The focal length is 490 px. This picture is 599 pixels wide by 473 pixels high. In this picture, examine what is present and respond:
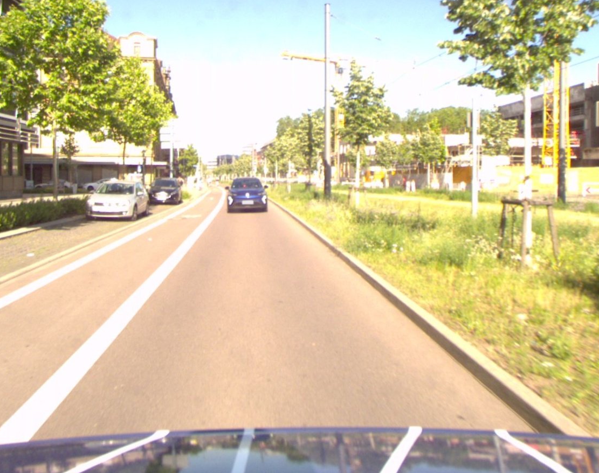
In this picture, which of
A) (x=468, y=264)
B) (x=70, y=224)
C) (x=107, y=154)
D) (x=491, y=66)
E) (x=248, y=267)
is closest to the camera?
(x=491, y=66)

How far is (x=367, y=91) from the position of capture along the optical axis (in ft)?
58.5

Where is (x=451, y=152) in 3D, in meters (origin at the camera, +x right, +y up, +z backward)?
(20.76, 11.89, -69.98)

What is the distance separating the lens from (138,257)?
10.3 metres

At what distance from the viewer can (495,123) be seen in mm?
31071

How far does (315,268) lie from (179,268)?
252 cm

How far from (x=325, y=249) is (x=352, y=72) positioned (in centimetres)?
968

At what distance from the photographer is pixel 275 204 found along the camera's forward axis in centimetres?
2791

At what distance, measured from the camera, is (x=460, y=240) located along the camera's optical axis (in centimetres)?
992

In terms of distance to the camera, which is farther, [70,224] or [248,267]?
[70,224]

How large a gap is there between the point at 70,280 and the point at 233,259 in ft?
10.4

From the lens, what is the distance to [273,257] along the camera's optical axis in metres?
10.2

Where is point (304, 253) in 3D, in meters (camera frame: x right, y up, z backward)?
(0.05, -0.32, -10.75)

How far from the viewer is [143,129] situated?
90.1 feet

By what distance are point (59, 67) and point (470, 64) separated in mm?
14560

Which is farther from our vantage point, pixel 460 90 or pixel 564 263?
pixel 564 263

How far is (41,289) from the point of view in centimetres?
743

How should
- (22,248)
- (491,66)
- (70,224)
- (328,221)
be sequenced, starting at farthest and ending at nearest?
1. (70,224)
2. (328,221)
3. (22,248)
4. (491,66)

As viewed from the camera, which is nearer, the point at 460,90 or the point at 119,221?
the point at 460,90

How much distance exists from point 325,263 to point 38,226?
10335mm

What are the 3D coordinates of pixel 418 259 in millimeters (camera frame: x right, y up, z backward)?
(1988, -365, -8805)

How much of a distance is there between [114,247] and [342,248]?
5.56 m

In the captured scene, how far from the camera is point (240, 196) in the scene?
21.0m
